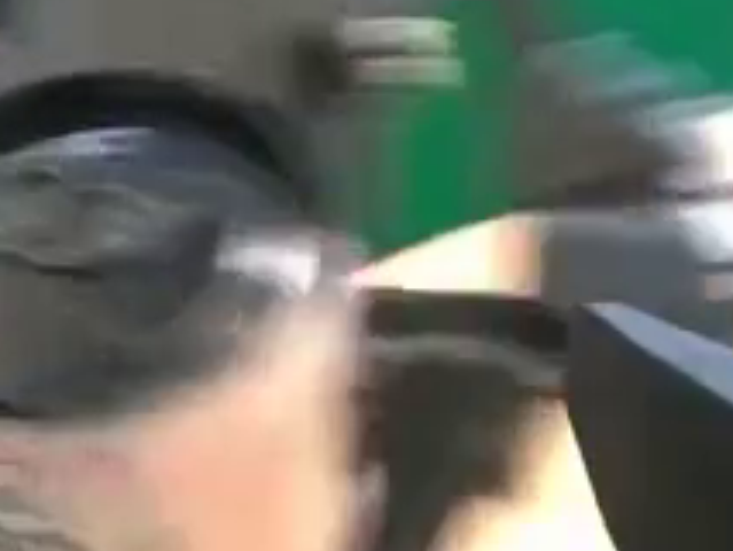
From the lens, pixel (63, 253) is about 14.8cm away.
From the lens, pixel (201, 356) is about 14.4cm away.
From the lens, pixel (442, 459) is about 19.4cm away.
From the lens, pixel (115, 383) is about 14.2cm away.
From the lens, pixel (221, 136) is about 16.4cm away.
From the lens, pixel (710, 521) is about 9.2cm away.
